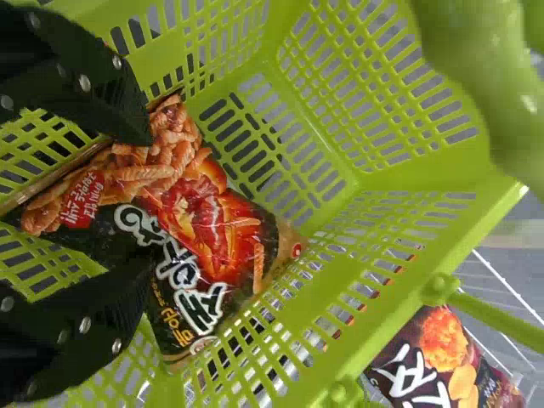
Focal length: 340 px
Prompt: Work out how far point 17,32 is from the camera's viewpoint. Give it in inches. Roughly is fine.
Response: About 4 inches from the camera.

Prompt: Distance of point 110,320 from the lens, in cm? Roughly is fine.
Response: Approximately 13 centimetres.

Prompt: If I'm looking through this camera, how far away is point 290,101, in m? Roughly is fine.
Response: That's 0.36 metres.

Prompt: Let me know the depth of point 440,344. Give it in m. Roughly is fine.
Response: Roughly 0.32 metres.

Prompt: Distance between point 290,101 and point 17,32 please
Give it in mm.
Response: Straight line: 288 millimetres.

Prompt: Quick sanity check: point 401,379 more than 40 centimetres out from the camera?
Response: No.

